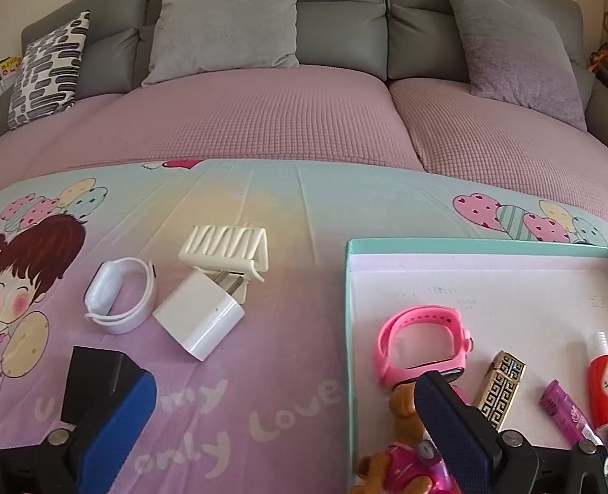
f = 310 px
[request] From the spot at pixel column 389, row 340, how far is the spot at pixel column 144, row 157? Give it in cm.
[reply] 40.0 cm.
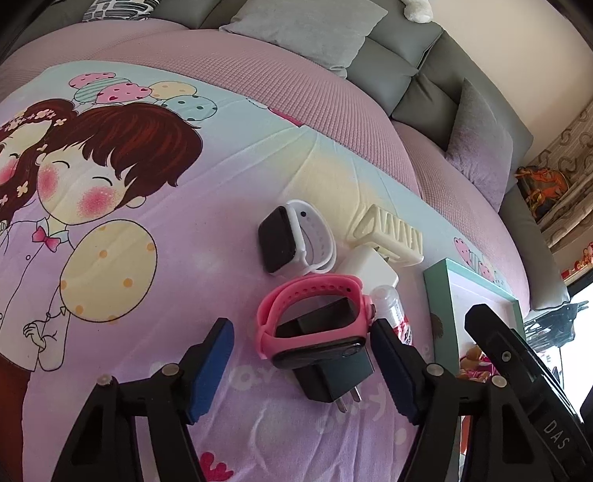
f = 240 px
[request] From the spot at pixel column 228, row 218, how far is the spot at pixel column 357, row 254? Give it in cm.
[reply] 9.1 cm.
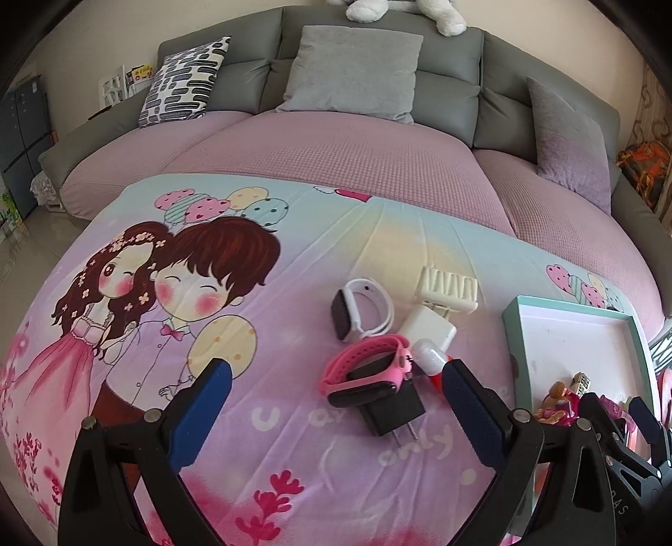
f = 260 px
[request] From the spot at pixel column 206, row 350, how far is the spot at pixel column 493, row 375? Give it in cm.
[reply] 25.2 cm.
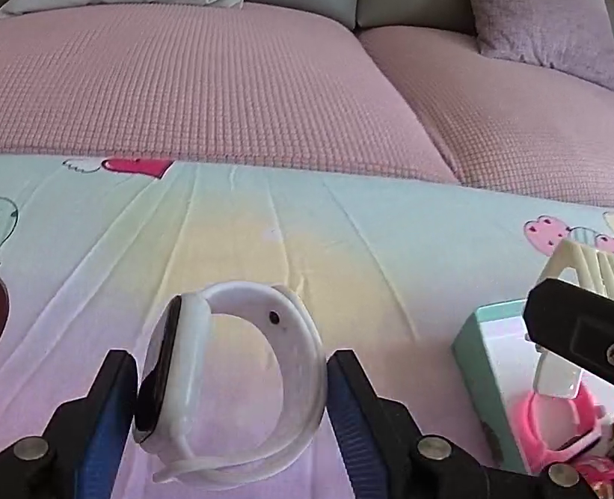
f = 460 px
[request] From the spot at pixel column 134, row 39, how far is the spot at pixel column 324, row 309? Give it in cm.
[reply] 43.4 cm.
